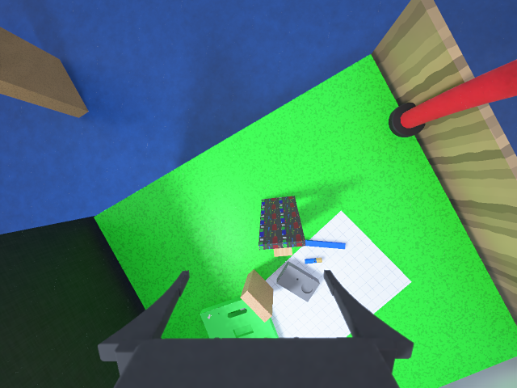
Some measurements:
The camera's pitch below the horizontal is 84°.
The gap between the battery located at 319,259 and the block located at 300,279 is 2 cm.
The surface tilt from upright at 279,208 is 22°.
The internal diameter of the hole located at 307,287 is 3 cm.
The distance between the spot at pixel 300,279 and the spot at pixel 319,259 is 8 cm.
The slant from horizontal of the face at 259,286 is 90°.
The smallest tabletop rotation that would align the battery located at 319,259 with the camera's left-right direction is 7°.
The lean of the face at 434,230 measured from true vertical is 90°.
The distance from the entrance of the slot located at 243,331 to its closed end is 1 cm.
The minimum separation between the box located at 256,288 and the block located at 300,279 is 3 cm.
